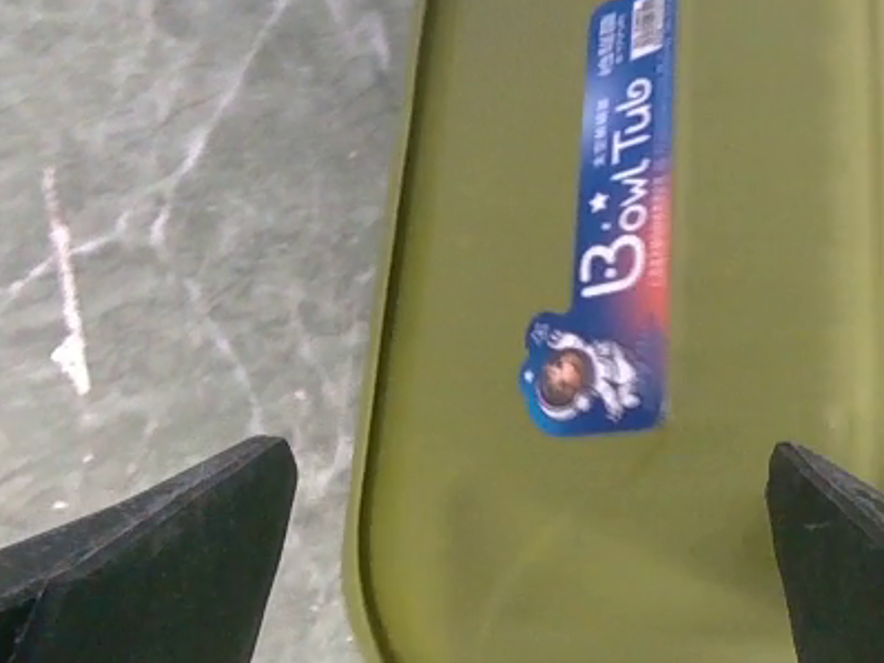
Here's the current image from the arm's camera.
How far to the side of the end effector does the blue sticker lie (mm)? 9 mm to the right
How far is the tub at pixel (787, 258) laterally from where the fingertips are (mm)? 45 mm to the right
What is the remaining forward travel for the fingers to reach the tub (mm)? 49 mm
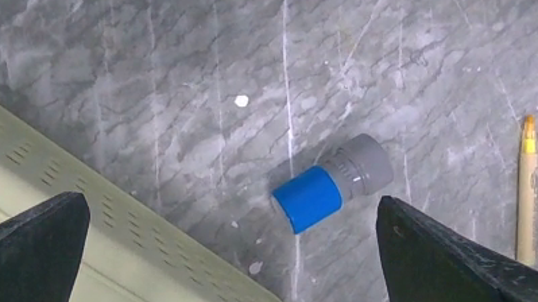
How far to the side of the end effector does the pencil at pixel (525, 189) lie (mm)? 181 mm to the right
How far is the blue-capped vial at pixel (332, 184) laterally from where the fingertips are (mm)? 41 mm to the right
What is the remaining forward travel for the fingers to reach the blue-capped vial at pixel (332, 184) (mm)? 85 mm
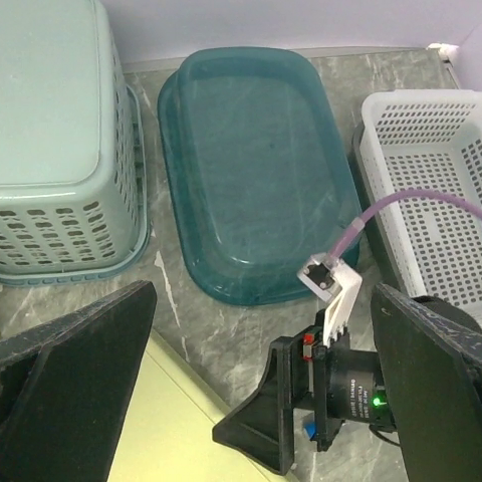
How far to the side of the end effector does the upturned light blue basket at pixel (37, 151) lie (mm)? 203 mm to the left
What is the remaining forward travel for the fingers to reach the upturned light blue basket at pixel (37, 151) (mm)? 184 mm
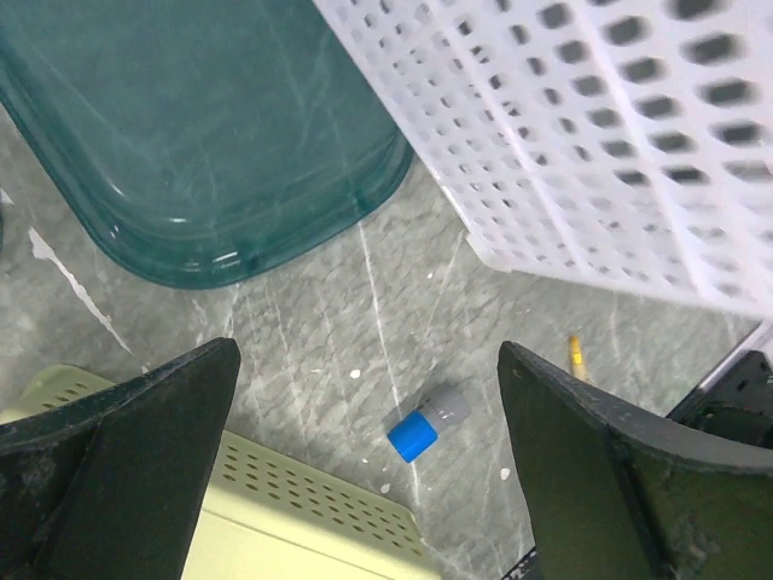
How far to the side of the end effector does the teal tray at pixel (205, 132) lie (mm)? 131 mm to the left
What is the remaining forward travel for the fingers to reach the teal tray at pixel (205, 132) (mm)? 218 mm
